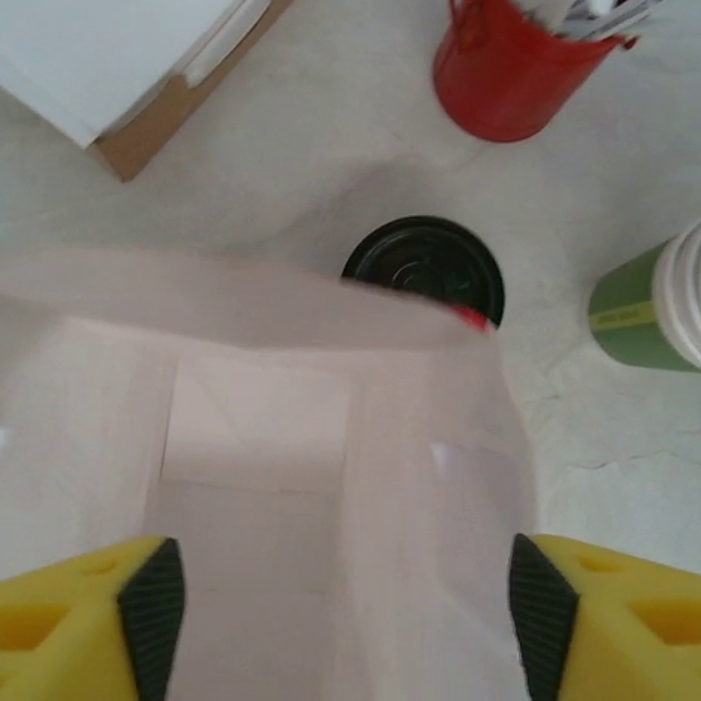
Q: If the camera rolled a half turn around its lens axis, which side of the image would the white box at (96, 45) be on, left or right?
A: right
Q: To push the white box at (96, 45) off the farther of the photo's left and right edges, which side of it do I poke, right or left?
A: left
